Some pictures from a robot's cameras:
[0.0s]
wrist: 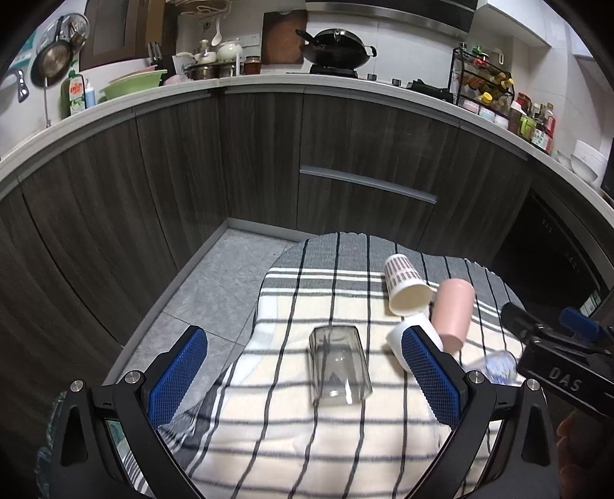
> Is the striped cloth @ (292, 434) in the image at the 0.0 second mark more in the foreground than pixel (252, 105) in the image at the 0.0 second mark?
Yes
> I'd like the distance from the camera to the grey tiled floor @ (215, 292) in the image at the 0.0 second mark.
97.8 cm
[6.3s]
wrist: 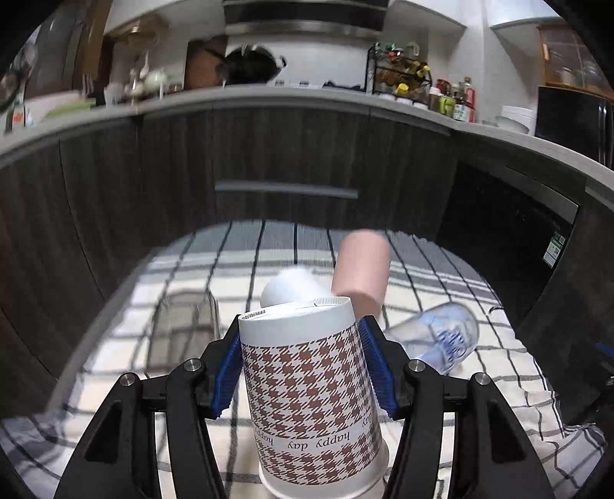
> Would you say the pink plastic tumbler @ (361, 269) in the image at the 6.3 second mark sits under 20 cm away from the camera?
No
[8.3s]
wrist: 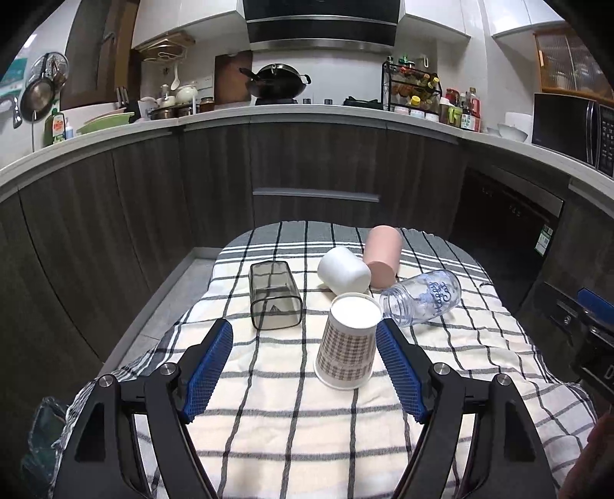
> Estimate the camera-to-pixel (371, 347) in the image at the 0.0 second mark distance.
31.9 cm
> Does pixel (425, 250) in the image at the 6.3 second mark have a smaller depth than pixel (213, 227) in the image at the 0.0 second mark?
Yes
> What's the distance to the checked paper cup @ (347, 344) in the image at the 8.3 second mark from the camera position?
20.7 cm
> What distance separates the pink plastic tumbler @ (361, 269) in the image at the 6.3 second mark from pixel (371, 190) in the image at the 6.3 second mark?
73.3 cm
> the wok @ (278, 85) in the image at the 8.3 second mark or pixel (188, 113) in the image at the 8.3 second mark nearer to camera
The wok @ (278, 85) in the image at the 8.3 second mark
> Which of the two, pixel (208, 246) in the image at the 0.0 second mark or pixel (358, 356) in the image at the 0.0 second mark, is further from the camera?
Pixel (208, 246) in the image at the 0.0 second mark
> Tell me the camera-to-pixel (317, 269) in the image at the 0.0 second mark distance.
43.1 cm
